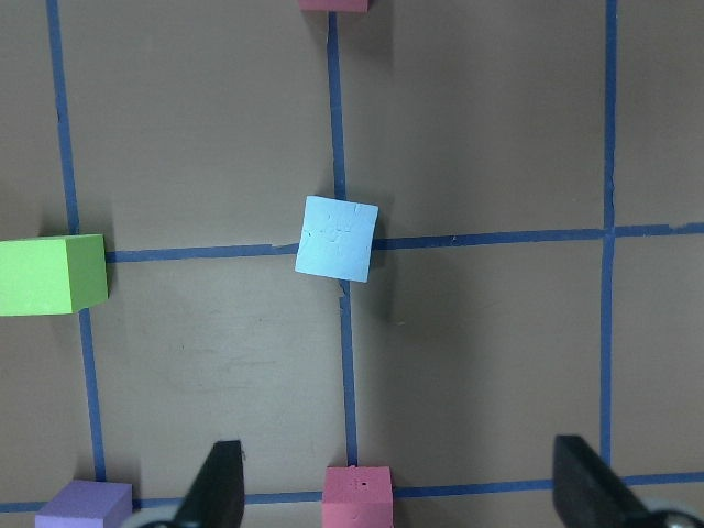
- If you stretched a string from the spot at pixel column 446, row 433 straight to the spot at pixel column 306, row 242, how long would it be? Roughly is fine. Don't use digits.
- twenty-three centimetres
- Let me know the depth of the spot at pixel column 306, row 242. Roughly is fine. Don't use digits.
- forty centimetres
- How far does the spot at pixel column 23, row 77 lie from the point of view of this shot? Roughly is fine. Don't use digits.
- forty-four centimetres
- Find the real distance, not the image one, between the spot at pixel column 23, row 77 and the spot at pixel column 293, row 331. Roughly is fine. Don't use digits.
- thirty-three centimetres
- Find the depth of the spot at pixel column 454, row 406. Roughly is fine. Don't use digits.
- forty-eight centimetres
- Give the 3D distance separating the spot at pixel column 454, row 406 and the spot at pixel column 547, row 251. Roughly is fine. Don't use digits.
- seventeen centimetres
